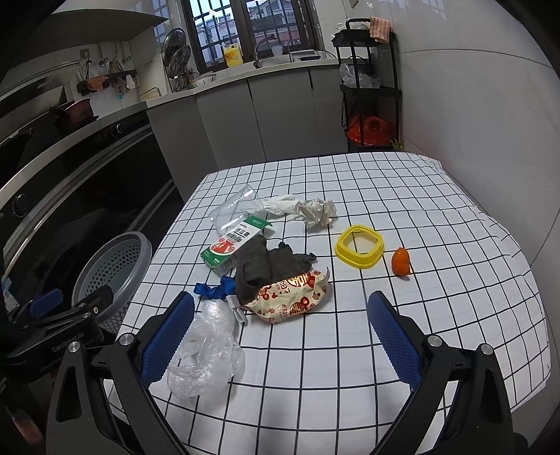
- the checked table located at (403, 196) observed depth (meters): 0.39
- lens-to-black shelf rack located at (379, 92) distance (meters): 0.68
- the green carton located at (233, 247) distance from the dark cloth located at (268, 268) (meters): 0.08
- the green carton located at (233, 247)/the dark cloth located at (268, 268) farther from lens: green carton
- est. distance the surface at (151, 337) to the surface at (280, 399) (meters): 0.18
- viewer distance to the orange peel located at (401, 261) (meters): 0.26
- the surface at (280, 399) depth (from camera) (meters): 0.18
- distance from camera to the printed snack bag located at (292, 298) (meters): 0.25
